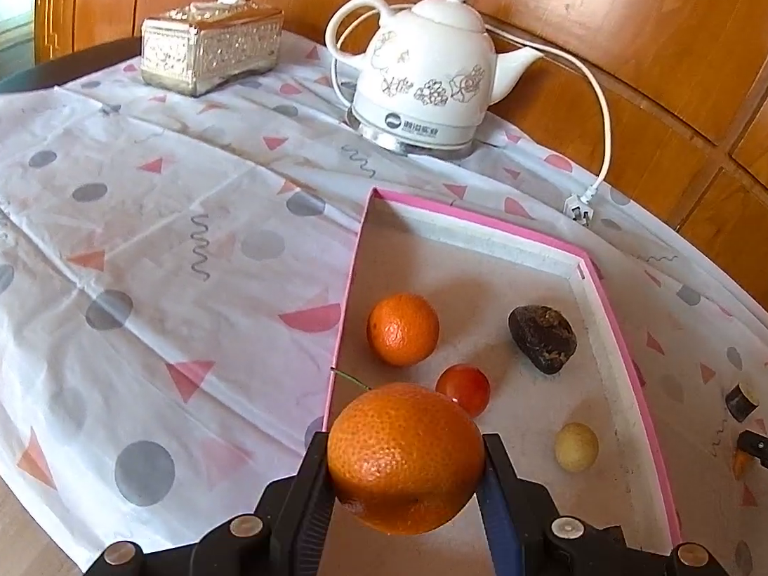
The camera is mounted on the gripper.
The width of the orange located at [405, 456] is 3.8 cm.
